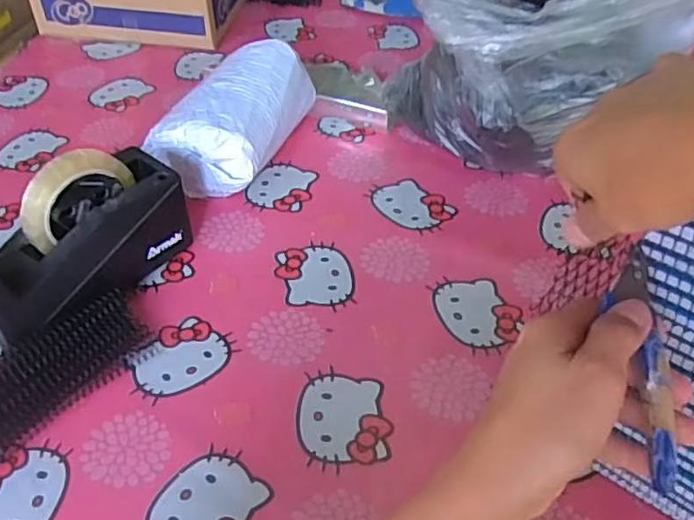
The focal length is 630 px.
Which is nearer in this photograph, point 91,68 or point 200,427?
point 200,427

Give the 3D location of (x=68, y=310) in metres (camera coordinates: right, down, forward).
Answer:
(-0.244, 0.044, 0.540)

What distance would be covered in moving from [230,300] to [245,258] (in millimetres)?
60

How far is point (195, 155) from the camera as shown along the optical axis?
65.0cm

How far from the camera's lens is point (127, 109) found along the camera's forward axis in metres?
0.842

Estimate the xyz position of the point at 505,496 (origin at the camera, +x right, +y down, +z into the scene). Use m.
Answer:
(0.069, 0.103, 0.283)

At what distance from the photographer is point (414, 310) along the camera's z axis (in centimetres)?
59.6

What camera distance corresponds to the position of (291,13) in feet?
3.446

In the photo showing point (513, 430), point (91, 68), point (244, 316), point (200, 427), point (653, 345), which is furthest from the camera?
point (91, 68)

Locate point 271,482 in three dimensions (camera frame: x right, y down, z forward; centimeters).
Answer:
(-5.7, 16.5, 46.9)

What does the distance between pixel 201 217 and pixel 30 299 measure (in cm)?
21.8

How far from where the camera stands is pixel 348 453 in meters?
0.488

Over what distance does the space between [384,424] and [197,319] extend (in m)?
0.196

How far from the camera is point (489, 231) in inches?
26.64

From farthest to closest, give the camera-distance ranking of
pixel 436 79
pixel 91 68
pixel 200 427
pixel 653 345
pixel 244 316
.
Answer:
1. pixel 91 68
2. pixel 436 79
3. pixel 244 316
4. pixel 200 427
5. pixel 653 345

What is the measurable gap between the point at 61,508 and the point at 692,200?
0.444 meters

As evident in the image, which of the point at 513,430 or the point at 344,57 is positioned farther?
the point at 344,57

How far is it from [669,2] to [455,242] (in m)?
0.295

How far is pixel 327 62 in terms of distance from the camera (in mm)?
945

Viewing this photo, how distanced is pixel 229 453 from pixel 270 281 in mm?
185

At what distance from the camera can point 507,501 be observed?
28.3cm

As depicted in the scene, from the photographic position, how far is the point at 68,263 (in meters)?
0.528

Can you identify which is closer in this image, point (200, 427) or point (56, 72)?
point (200, 427)
